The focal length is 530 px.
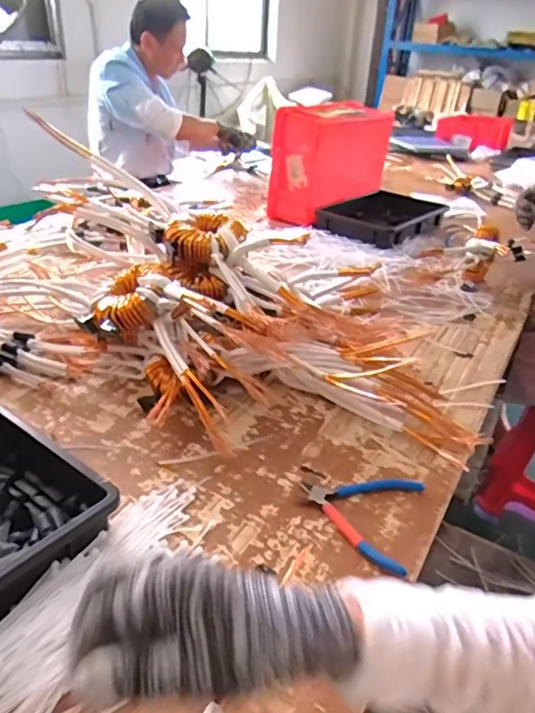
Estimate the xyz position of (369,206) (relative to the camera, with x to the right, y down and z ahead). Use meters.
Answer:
(0.309, -0.454, 1.599)

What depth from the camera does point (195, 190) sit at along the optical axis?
7.376 feet

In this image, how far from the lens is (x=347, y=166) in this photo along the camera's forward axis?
1.512 meters

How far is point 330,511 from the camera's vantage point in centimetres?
59.0

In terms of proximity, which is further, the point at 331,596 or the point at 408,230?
the point at 408,230

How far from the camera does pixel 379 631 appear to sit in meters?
0.265

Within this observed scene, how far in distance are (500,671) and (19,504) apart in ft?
1.578

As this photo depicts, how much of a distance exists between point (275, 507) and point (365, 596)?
0.320 meters

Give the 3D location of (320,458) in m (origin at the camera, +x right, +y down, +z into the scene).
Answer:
(0.068, 0.131, 0.678)

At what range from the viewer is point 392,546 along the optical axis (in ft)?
1.842

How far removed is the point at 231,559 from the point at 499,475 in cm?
122.6

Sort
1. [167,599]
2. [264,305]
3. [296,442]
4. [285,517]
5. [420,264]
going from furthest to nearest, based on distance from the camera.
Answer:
[420,264] → [264,305] → [296,442] → [285,517] → [167,599]

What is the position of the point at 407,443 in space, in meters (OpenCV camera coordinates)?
(0.187, 0.116, 0.706)

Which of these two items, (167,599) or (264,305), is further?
(264,305)

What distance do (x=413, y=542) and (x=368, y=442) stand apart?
16.5 cm

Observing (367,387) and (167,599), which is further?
(367,387)

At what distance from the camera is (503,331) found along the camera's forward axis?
3.293 feet

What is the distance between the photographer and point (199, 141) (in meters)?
1.843

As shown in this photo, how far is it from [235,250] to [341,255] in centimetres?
57.6

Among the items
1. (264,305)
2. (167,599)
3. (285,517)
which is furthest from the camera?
(264,305)

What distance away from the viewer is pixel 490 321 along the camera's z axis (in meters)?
1.040

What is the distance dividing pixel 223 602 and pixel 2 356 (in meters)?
0.638

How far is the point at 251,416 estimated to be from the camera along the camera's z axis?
29.48 inches
